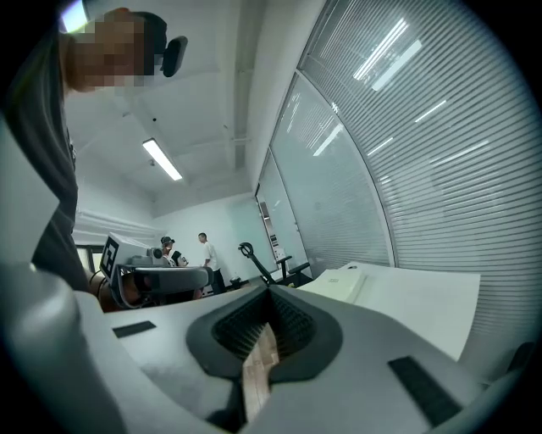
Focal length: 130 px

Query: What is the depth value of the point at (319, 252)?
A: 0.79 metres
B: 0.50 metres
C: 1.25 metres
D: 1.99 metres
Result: C
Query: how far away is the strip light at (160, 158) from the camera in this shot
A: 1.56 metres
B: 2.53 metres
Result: A
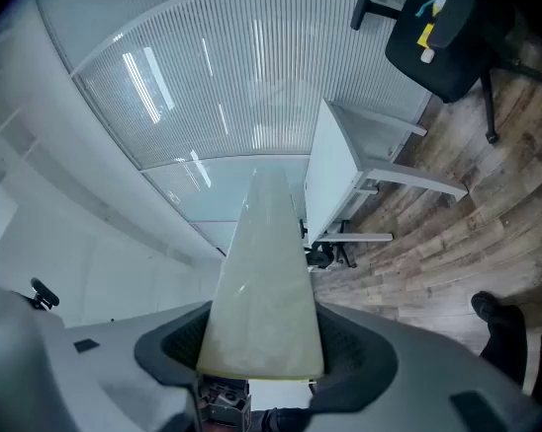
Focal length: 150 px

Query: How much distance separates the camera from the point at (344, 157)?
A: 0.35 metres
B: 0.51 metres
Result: B
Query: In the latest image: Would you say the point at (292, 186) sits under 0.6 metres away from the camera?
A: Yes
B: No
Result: B
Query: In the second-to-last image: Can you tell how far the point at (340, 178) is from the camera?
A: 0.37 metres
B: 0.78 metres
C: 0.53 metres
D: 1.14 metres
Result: B
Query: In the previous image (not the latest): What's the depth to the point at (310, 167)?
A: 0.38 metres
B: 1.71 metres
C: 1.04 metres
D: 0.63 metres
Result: C
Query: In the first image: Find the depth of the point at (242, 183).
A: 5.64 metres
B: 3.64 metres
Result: B
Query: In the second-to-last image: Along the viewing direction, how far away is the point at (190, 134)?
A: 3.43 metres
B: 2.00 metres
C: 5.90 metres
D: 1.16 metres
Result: B
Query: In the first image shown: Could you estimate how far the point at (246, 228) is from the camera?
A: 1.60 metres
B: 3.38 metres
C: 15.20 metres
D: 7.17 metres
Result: B
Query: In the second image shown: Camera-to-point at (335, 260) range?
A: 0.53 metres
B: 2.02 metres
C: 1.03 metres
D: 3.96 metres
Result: B
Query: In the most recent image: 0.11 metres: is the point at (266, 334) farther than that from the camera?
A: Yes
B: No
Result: B
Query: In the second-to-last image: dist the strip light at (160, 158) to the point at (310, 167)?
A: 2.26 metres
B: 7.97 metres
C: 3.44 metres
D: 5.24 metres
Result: A
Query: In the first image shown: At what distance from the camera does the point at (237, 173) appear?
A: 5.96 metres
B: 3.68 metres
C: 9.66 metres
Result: B
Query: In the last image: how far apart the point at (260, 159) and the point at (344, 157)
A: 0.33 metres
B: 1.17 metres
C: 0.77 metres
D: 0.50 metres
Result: C
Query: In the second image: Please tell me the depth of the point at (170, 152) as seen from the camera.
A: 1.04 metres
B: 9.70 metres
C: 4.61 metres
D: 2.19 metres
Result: A
